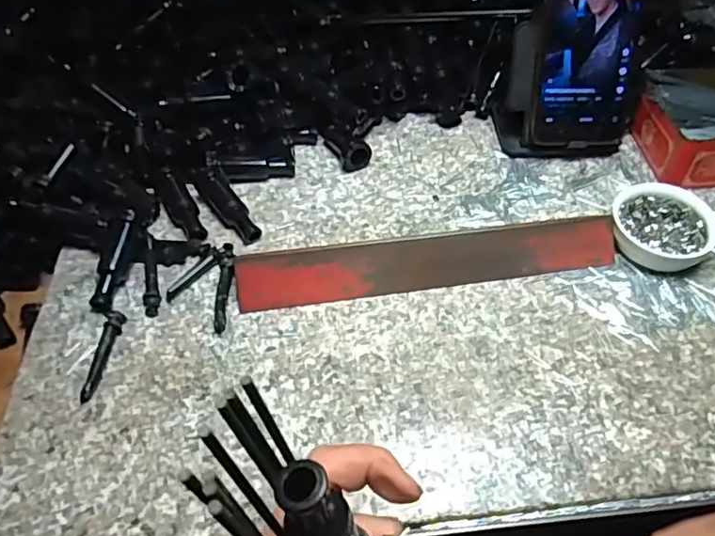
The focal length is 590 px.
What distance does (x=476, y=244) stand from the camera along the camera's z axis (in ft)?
1.305

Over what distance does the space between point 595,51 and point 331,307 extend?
28.4cm

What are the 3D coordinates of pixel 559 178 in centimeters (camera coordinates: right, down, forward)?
(16.7, -7.4, 47.3)

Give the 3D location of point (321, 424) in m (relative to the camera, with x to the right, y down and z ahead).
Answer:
(-0.020, 0.089, 0.340)

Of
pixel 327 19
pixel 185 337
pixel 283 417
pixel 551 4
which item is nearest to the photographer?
pixel 283 417

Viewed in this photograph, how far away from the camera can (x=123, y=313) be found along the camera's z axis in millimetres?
396

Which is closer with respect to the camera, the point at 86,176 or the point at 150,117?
the point at 86,176

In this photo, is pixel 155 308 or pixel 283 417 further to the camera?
pixel 155 308

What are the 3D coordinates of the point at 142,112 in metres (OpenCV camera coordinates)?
(-0.176, -0.129, 0.511)

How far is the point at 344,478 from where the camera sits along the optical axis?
21.6 cm

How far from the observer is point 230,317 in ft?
1.284

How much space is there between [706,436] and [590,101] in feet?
0.885

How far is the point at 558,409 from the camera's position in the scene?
33.9cm

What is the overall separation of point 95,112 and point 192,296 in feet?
0.635

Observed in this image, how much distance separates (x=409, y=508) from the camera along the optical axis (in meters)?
0.307

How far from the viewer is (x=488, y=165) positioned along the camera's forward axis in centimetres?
48.6

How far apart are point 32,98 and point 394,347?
1.109 feet

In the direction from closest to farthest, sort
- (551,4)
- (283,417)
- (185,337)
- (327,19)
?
1. (283,417)
2. (185,337)
3. (551,4)
4. (327,19)

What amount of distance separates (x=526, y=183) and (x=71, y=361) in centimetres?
34.4

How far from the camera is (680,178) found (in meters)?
0.446

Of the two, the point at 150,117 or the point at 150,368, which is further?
the point at 150,117

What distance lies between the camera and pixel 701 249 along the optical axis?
0.391 metres

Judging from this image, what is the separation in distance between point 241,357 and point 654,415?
0.823 ft
